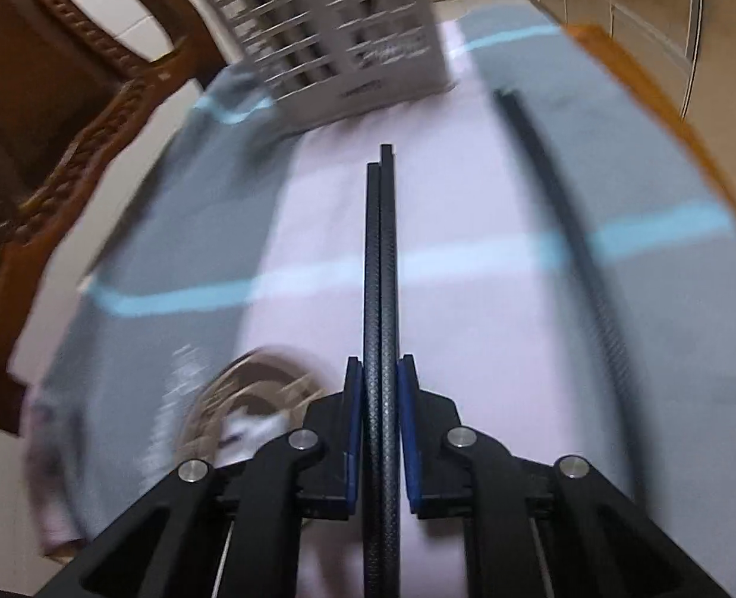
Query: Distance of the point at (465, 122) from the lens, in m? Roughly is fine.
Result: approx. 0.19 metres
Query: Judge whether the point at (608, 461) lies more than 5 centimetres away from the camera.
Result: yes
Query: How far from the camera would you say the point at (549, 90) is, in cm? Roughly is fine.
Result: approx. 17 centimetres
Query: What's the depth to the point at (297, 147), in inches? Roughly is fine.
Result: approx. 9 inches
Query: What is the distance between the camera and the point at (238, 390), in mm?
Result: approx. 147 millimetres
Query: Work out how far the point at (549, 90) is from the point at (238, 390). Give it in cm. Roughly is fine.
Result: approx. 23 centimetres
